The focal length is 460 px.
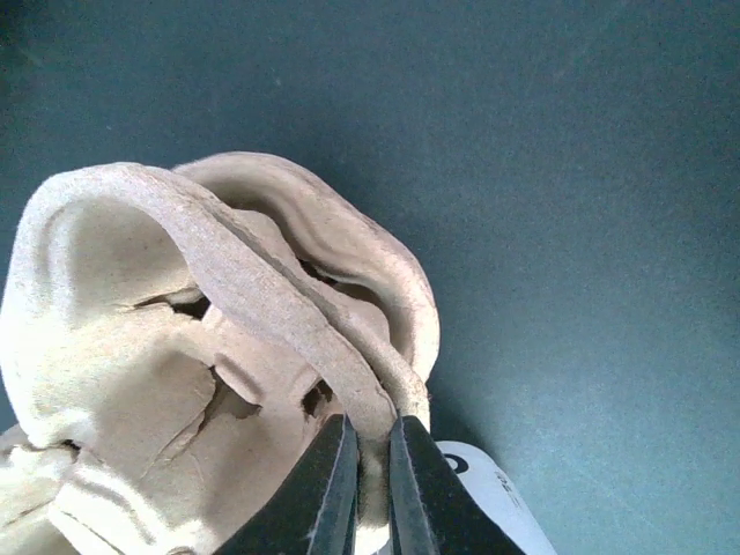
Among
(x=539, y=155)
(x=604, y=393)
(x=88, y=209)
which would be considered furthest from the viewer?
(x=604, y=393)

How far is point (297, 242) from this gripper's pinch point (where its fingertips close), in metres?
0.055

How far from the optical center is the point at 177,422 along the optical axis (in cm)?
13.1

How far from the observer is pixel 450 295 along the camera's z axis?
0.210 meters

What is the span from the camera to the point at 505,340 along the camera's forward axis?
8.42 inches

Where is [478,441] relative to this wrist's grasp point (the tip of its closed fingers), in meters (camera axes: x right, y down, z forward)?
(0.052, 0.047, 0.129)

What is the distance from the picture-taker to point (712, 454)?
22.6cm

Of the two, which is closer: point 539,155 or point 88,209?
point 88,209

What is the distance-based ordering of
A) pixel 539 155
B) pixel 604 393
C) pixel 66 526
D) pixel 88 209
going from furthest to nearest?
pixel 604 393, pixel 539 155, pixel 66 526, pixel 88 209

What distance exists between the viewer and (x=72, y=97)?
192mm

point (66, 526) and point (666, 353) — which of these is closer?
point (66, 526)

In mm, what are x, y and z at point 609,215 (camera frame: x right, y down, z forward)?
(106, -29, 202)

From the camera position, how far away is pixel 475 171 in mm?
198

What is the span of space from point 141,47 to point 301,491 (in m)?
0.199

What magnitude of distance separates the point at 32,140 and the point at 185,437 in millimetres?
156

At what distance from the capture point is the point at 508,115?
19.3cm

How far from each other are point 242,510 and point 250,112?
0.152 meters

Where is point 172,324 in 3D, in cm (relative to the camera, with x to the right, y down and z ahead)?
(-5.8, 1.3, 13.2)

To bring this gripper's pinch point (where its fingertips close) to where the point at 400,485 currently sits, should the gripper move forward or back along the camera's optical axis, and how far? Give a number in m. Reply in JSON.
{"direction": "back", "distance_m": 0.026}

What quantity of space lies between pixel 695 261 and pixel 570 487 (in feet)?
0.413

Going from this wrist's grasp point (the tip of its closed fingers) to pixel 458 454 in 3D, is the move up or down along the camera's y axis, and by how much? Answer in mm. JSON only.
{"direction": "down", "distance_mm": 48}

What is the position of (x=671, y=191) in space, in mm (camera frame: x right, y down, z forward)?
(133, -39, 199)

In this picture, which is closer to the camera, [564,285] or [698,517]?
[564,285]

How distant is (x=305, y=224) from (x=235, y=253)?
0.120 ft

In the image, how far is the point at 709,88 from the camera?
0.624ft

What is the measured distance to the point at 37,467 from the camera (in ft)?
0.380

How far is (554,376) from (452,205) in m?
0.096
